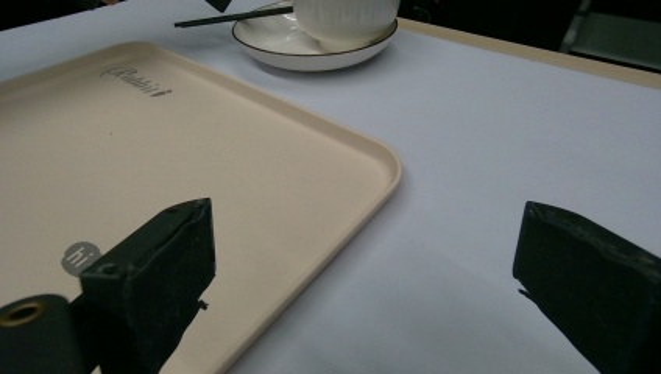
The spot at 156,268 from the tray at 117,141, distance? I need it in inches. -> That's roughly 10.2 inches.
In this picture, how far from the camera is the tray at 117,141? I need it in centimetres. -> Roughly 27.6 centimetres from the viewpoint.
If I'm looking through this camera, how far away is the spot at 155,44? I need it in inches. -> 15.2 inches from the camera.
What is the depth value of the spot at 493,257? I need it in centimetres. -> 19.0 centimetres, roughly.
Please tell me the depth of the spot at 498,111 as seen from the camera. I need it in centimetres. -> It's roughly 29.0 centimetres from the lens.
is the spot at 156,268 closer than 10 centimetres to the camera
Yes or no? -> Yes.
